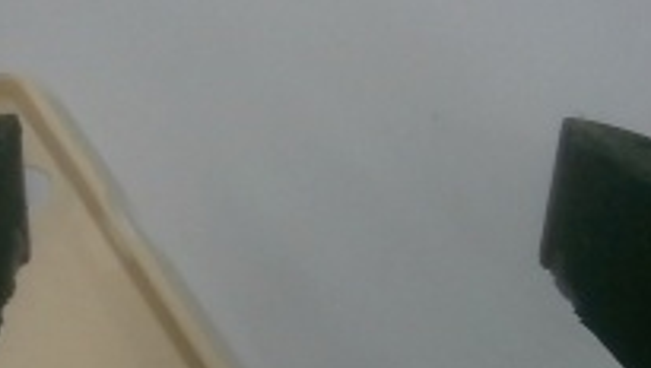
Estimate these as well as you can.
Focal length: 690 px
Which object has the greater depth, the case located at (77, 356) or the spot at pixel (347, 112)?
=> spot at pixel (347, 112)
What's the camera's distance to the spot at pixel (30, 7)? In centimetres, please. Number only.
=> 23.7
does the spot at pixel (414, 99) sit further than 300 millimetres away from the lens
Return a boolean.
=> False
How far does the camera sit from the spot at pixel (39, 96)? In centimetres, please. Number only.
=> 21.4
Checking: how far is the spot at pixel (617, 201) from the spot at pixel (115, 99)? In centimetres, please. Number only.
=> 17.2
